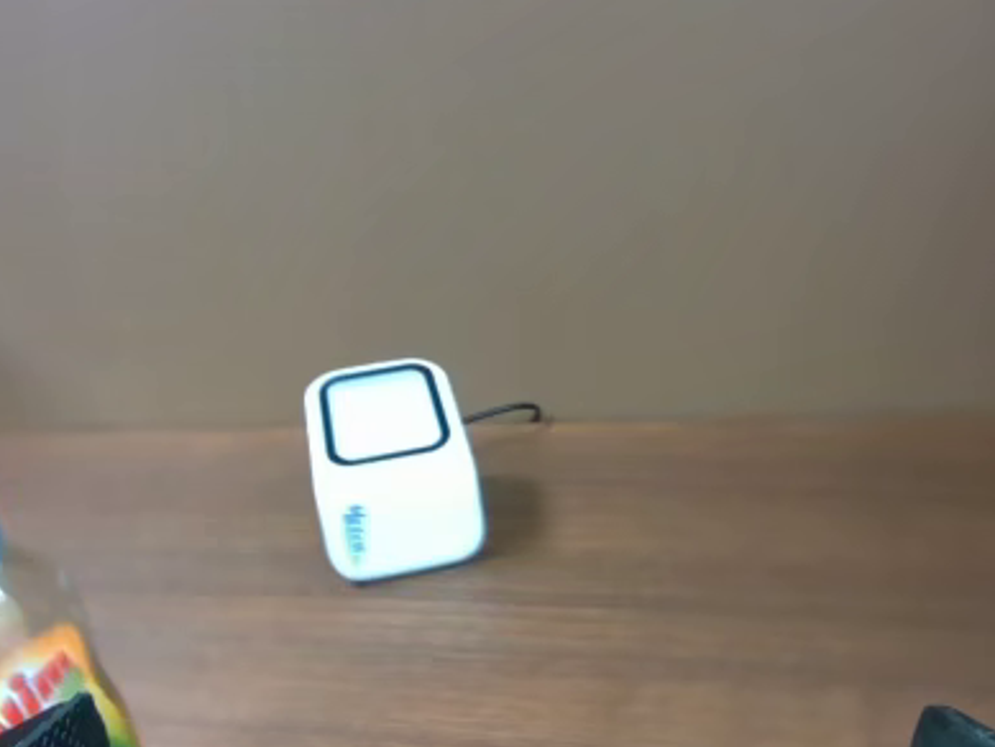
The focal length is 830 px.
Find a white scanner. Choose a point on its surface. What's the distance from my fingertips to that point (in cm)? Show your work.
Where the fingertips would meet: pixel (503, 745), depth ≈ 9.5 cm
White scanner: pixel (392, 456), depth ≈ 47.6 cm
Ahead = object depth - fingertip depth = 47.6 - 9.5 = 38.1 cm
Right of the fingertips ≈ -6.4 cm
Down from the fingertips ≈ -2.6 cm
Straight-line distance = √(ahead² + right² + down²) = √(38.1² + (-6.4)² + (-2.6)²) = 38.7 cm
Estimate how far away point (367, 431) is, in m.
0.495
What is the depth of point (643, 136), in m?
0.551
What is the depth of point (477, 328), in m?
0.634
